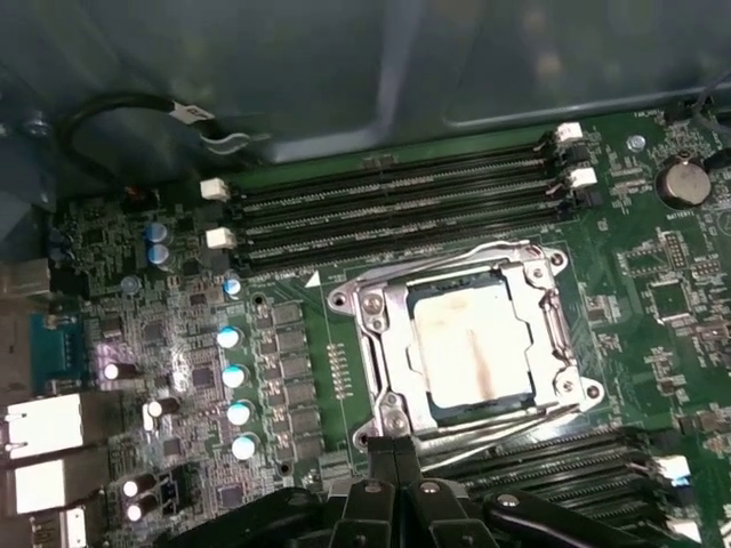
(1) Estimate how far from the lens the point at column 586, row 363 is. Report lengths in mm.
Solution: 185
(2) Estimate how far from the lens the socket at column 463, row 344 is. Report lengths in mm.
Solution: 176
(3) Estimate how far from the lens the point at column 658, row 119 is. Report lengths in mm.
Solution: 209
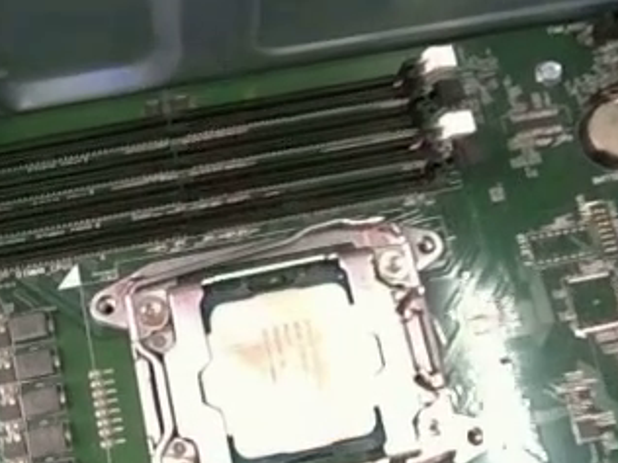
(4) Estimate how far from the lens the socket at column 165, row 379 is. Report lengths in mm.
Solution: 207
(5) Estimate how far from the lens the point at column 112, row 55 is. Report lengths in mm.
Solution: 217
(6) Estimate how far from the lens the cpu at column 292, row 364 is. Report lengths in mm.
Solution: 210
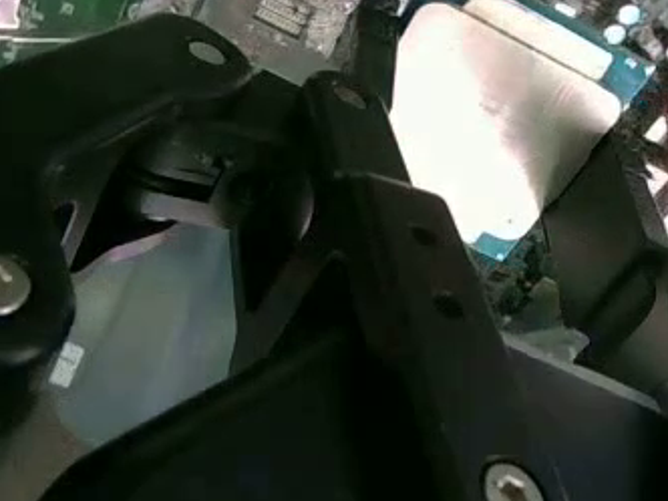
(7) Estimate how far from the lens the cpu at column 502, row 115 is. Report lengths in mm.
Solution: 143
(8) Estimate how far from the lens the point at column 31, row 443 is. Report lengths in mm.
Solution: 68
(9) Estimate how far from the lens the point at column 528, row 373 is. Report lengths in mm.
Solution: 85
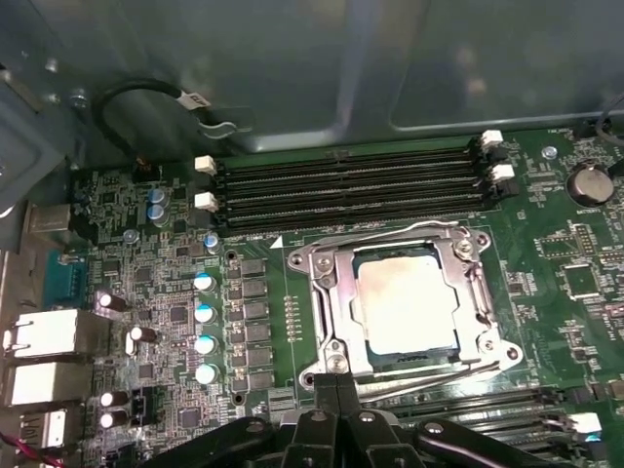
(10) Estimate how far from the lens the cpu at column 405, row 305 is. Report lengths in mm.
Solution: 177
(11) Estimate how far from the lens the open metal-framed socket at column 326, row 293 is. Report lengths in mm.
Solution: 181
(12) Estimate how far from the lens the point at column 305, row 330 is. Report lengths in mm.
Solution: 180
